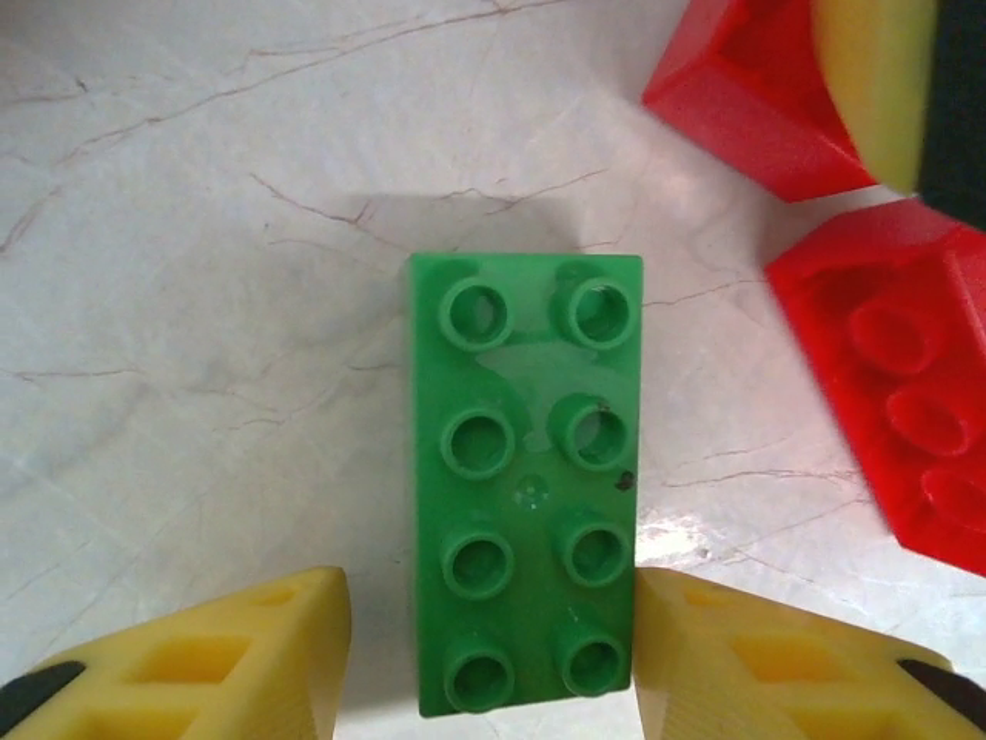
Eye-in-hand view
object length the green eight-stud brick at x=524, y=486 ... 6.2 centimeters
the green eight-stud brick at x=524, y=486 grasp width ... 3.0 centimeters
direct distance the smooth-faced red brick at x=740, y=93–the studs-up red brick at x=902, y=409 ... 5.6 centimeters
